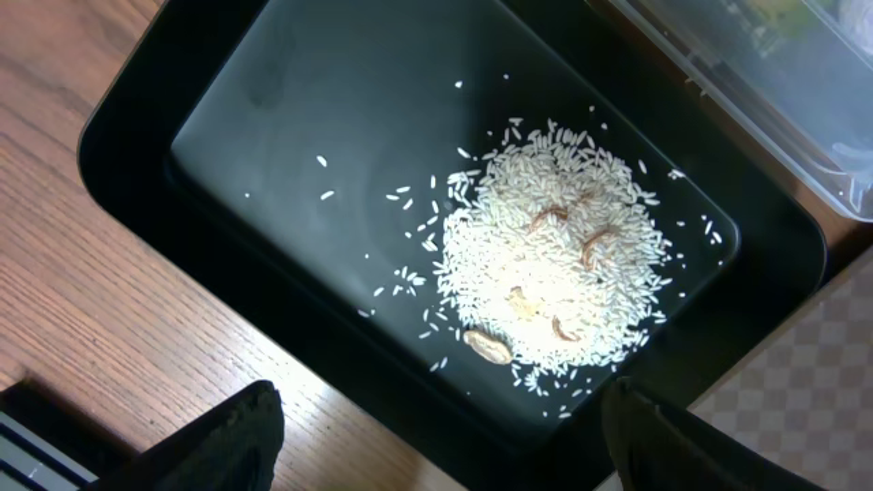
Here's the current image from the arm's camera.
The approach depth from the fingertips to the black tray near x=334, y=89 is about 14.8 centimeters.
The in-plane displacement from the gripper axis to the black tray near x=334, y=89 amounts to 4.9 centimeters to the left and 4.7 centimeters up.
